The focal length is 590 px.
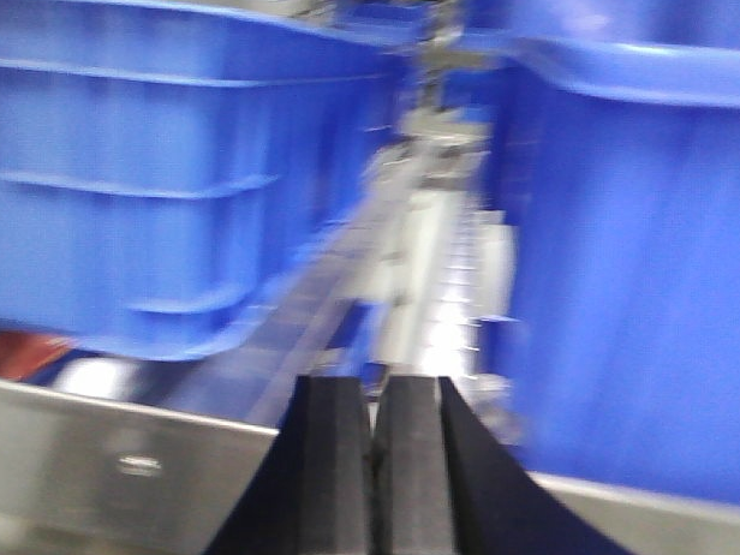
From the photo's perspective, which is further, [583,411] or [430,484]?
[583,411]

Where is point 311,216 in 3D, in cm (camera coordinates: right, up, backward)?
(-4.1, 4.3, -41.9)

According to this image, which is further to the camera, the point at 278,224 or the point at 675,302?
the point at 278,224

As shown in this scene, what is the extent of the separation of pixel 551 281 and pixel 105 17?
199 mm

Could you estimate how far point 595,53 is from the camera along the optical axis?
18.0 centimetres

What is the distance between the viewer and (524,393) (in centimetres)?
24.9

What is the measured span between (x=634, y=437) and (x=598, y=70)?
5.42 inches

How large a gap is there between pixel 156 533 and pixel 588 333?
0.19 metres

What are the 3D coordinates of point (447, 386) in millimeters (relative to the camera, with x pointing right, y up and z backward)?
(13, -19, -104)

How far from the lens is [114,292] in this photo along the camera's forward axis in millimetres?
280

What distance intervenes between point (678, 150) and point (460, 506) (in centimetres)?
15.2

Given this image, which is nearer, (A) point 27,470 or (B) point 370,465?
(B) point 370,465

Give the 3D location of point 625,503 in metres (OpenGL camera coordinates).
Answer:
(0.093, -0.083, -0.221)

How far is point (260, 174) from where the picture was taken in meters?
0.30

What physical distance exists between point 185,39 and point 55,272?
0.13 m

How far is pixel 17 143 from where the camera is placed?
0.854 ft

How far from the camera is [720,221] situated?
193 millimetres

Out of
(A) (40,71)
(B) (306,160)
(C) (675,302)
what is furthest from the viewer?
(B) (306,160)

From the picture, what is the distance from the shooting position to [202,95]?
0.24 metres

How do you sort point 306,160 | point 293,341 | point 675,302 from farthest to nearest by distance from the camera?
point 306,160
point 293,341
point 675,302

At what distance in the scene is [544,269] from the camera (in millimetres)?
244

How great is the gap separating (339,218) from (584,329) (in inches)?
12.55

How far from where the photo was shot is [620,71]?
0.18 m
